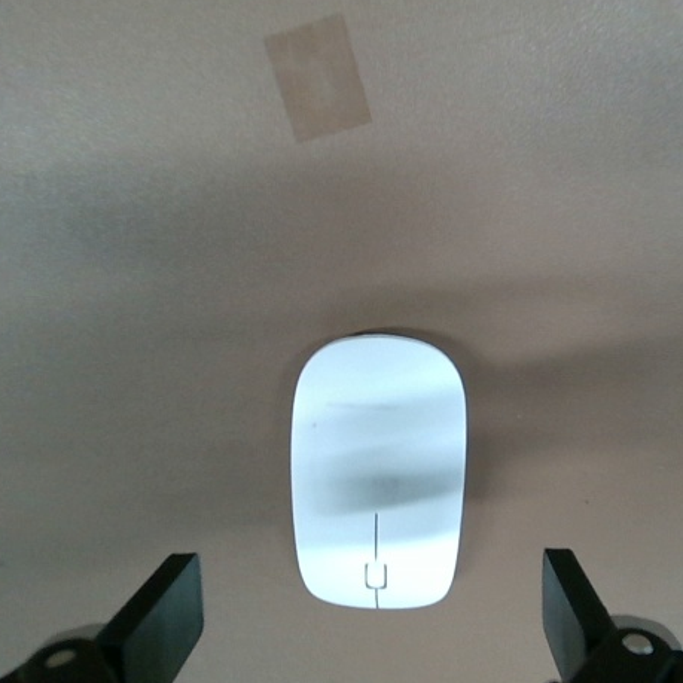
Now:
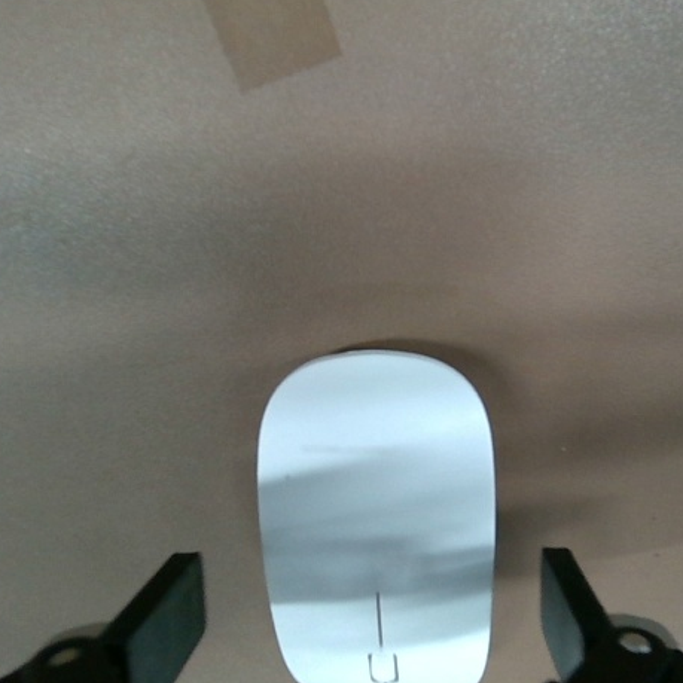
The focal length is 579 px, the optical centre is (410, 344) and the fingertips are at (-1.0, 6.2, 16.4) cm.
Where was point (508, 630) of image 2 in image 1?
[472, 554]
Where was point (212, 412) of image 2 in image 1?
[256, 377]
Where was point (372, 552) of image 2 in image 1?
[375, 481]
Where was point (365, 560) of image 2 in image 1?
[369, 486]
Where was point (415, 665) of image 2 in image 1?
[401, 574]
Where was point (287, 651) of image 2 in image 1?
[301, 562]
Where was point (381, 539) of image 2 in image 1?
[382, 470]
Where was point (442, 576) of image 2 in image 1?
[426, 501]
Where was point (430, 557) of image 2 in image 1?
[418, 486]
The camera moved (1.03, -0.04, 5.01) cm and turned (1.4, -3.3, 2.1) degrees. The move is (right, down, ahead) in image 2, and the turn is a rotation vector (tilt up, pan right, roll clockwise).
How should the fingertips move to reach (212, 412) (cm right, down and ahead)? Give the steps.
Same point in image 1: (256, 377)
Lens distortion: small
With the camera's turn undone = (256, 377) rotated by (-1.4, 3.3, -2.1) degrees = (293, 396)
Parallax in x = 293 - 212 = 81 px
Pixels from centre = 293 - 410 = -117 px
Depth = (focal length * move right - pixels from centre * move ahead) / parallax = (579 * 1.03 - (-117) * 5.01) / 81 = (596.37 - (-586.17)) / 81 = 1182.54 / 81 = 14.6 cm
Right of the camera = (x - centre x) * depth / focal length = (212 - 410) * 14.6 / 579 = -5.0 cm
Down from the camera = (y - centre y) * depth / focal length = (412 - 344) * 14.6 / 579 = 1.7 cm
Offset = (right, down, depth) - fingertips = (-5.0, 1.7, 14.6) - (-1.0, 6.2, 16.4) = (-4.0, -4.5, -1.8) cm
Between the fingers? no
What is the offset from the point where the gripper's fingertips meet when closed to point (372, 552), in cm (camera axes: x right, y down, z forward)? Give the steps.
Same point in image 1: (375, 481)
Lens distortion: small
With the camera's turn undone = (375, 481) rotated by (-1.4, 3.3, -2.1) degrees = (414, 496)
Parallax in y = 496 - 552 = -56 px
Pixels from centre = 496 - 344 = 152 px
Depth = (focal length * move down - pixels from centre * move ahead) / parallax = (579 * (-0.04) - 152 * 5.01) / (-56) = (-23.16 - 761.52) / (-56) = -784.68 / (-56) = 14.0 cm
Right of the camera = (x - centre x) * depth / focal length = (372 - 410) * 14.0 / 579 = -0.9 cm
Down from the camera = (y - centre y) * depth / focal length = (552 - 344) * 14.0 / 579 = 5.0 cm
Offset = (right, down, depth) - fingertips = (-0.9, 5.0, 14.0) - (-1.0, 6.2, 16.4) = (0.1, -1.2, -2.4) cm
Between the fingers? maybe
